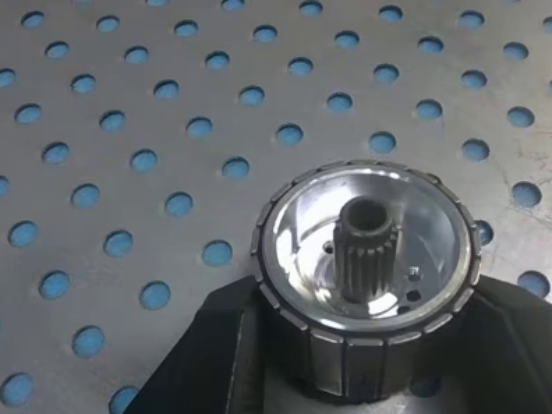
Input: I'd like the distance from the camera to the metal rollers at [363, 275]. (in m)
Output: 0.090 m
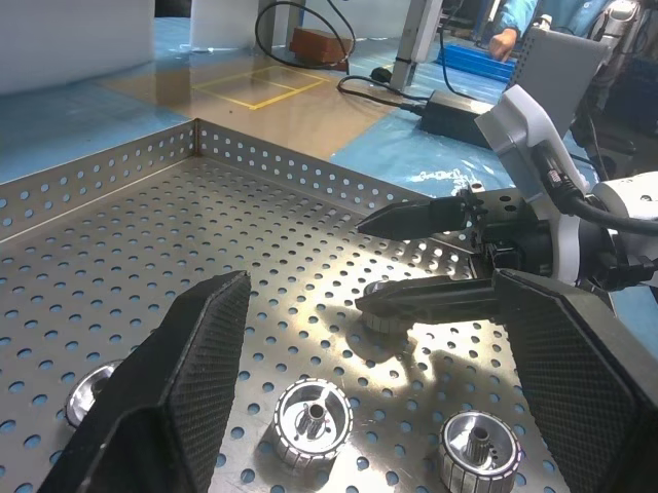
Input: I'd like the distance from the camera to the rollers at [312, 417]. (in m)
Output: 0.175 m
